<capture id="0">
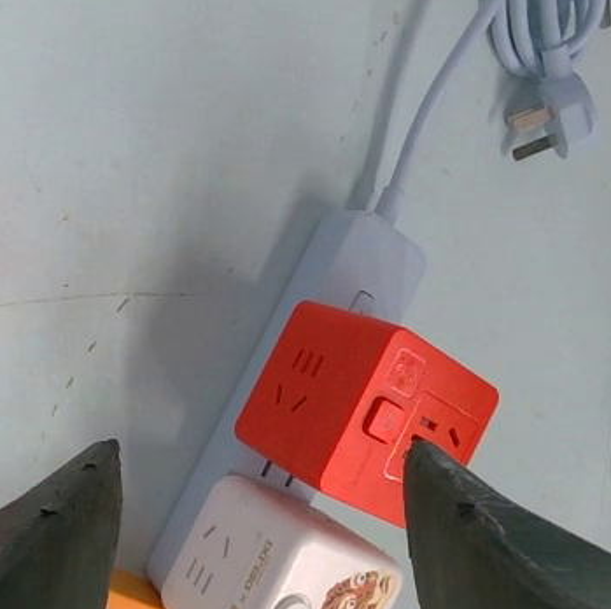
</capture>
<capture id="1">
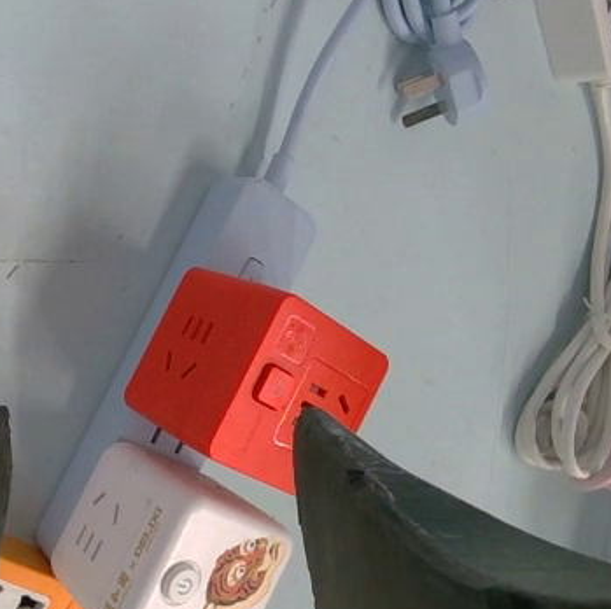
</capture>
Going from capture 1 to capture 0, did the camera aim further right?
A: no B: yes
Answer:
A
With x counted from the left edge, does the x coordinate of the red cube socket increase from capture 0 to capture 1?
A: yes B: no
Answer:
B
